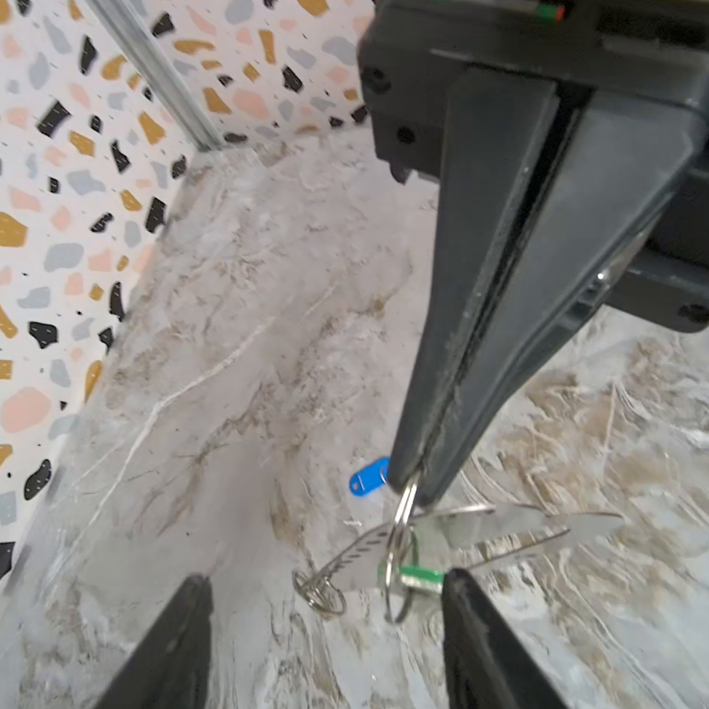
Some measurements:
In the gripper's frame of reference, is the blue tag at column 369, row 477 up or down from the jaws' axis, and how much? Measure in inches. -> It's 9.4 inches down in the gripper's frame.
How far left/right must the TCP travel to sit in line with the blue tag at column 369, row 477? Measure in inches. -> That's 1.9 inches to the right.
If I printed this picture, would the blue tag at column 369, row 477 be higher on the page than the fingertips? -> Yes.
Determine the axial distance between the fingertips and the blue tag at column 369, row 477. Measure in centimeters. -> 28.9 centimeters or so.
